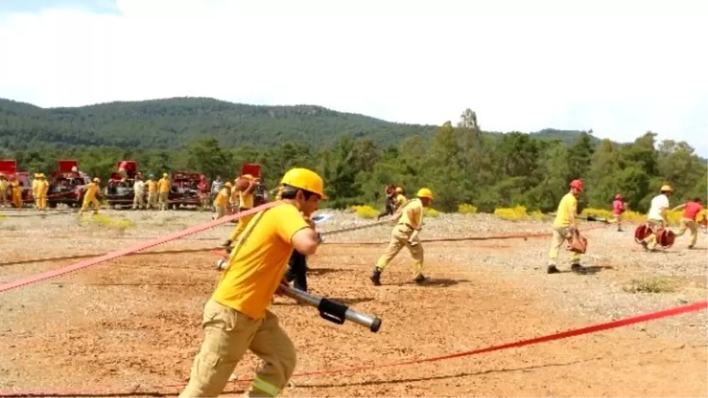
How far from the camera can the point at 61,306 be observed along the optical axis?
10.3 meters

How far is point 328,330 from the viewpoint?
9.49 meters

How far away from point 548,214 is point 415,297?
28664 mm

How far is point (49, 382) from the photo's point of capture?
673 centimetres

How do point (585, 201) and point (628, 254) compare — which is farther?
point (585, 201)

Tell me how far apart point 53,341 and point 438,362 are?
13.4 feet

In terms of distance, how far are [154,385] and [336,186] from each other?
57512 millimetres

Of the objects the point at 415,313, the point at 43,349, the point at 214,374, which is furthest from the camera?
the point at 415,313

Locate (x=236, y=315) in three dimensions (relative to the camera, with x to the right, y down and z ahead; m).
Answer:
(-0.73, 0.73, 4.86)

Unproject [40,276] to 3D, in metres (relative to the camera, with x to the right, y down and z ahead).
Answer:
(-2.14, 0.53, 5.33)

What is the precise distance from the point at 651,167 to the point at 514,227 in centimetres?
4586

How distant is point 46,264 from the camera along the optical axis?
14844 mm

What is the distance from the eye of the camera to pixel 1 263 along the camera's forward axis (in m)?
14.5

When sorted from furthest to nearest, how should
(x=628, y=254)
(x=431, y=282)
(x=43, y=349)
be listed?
1. (x=628, y=254)
2. (x=431, y=282)
3. (x=43, y=349)

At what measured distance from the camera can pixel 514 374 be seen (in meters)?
7.73

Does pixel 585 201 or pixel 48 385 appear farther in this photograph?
pixel 585 201

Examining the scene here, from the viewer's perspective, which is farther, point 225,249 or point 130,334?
point 225,249

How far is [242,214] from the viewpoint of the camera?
17.5 ft

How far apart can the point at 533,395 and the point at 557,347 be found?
6.46 ft

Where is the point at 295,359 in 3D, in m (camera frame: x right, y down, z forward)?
(-0.39, 1.08, 5.25)

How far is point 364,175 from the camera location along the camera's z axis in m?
64.1

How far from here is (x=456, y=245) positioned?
21.3 meters

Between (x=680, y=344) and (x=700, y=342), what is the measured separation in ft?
1.06
